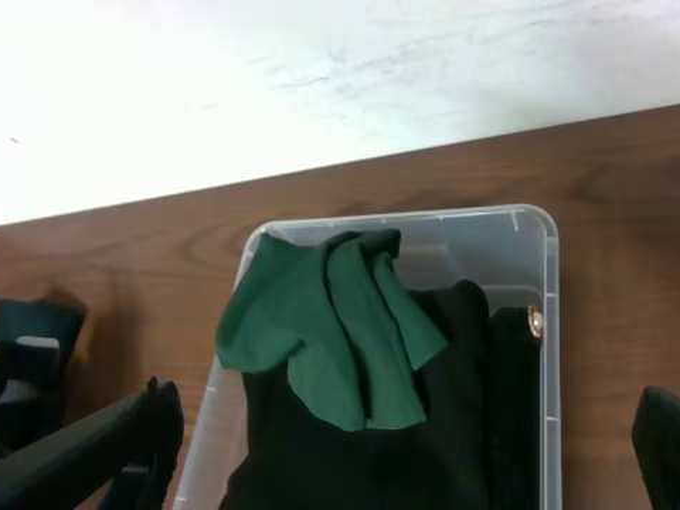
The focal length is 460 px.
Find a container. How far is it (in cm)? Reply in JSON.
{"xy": [488, 245], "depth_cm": 39.4}
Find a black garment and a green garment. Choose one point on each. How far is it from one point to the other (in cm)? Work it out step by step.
Black garment: at (513, 387), depth ≈ 31.3 cm
Green garment: at (323, 312), depth ≈ 32.9 cm
Offset in the image plane ≈ 14.1 cm
Depth offset = 32.9 − 31.3 = 1.6 cm
Total distance = √(offset in the image plane² + depth offset²) = √(14.1² + 1.6²) = 14.2 cm
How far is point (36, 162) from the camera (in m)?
0.65
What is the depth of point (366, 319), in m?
0.32
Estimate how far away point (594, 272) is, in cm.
44.2
